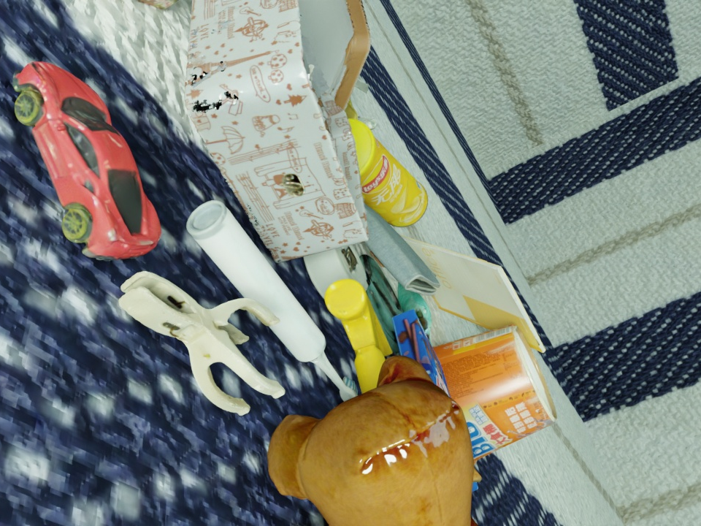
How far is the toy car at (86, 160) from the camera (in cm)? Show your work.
Edge pixels: (41, 61), (123, 259)
Actual span across the view ≈ 10.5 cm
Span in pixels = √((123 - 41)² + (259 - 61)²) = 214 px
Focal length ≈ 670 px
Distance from the camera = focal length · actual span / span in pixels = 670 · 10.5 / 214 = 32.9 cm
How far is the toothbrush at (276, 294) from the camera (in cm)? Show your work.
Edge pixels: (197, 206), (354, 396)
Actual span across the view ≈ 16.8 cm
Span in pixels = √((354 - 197)² + (396 - 206)²) = 246 px
Distance from the camera = focal length · actual span / span in pixels = 670 · 16.8 / 246 = 45.8 cm
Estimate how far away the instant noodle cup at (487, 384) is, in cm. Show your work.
Edge pixels: (473, 335), (514, 442)
Actual span across the view ≈ 13.4 cm
Span in pixels = √((514 - 473)² + (442 - 335)²) = 115 px
Distance from the camera = focal length · actual span / span in pixels = 670 · 13.4 / 115 = 78.1 cm
